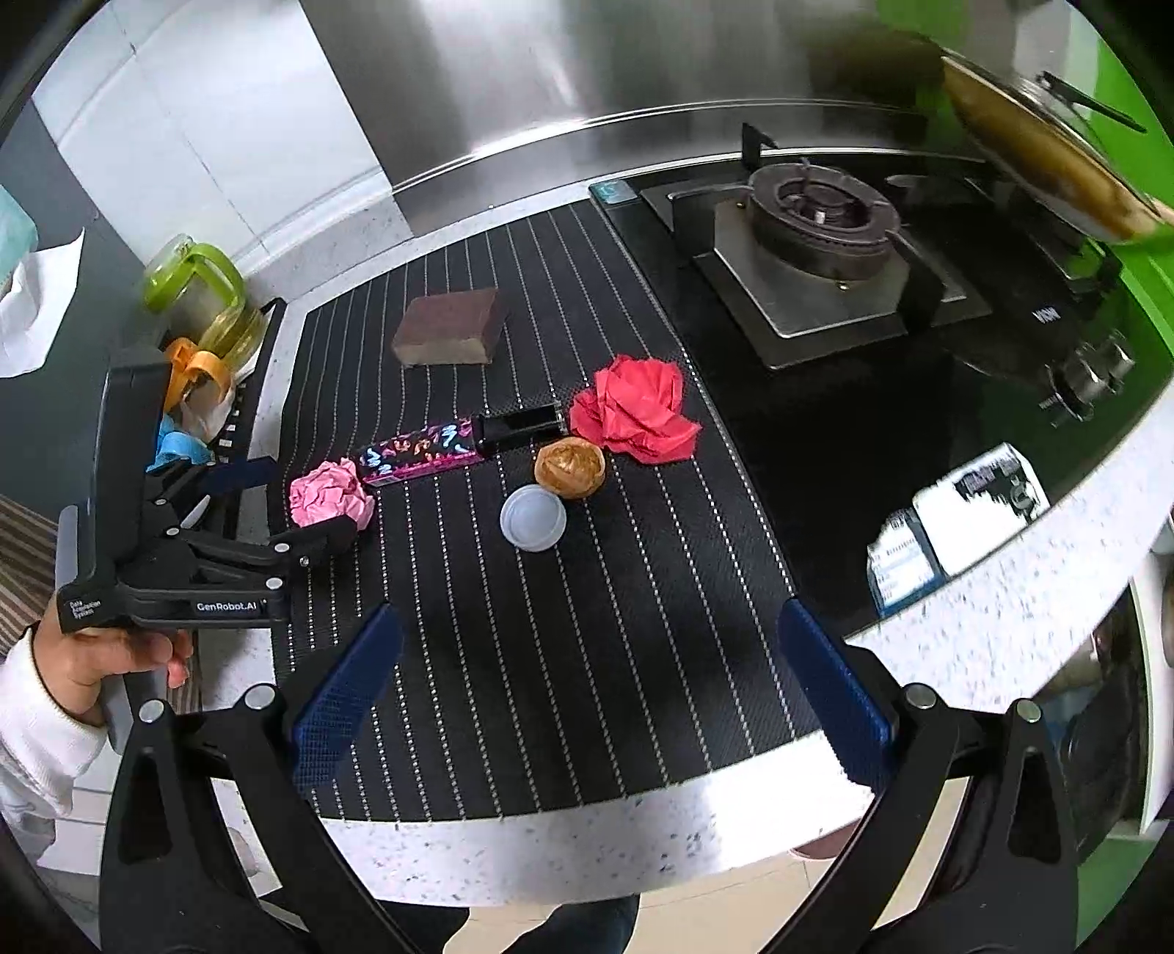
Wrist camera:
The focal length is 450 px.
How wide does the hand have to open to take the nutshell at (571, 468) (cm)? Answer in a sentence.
The real-world width of the nutshell at (571, 468) is close to 3.7 cm.
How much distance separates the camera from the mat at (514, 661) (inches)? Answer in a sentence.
Seen from the camera, the mat at (514, 661) lies at a depth of 7.9 in.
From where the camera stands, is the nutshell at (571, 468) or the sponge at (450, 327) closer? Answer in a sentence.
Comparing the nutshell at (571, 468) and the sponge at (450, 327), the smaller distance from the camera belongs to the nutshell.
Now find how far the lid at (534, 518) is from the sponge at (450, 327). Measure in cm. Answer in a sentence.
The straight-line distance between the sponge at (450, 327) and the lid at (534, 518) is 14.4 cm.
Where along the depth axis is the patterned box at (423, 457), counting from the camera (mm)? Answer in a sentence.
Looking through the camera, the patterned box at (423, 457) is about 234 mm away.
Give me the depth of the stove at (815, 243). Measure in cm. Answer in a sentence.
In camera coordinates, the stove at (815, 243) has a depth of 23.7 cm.
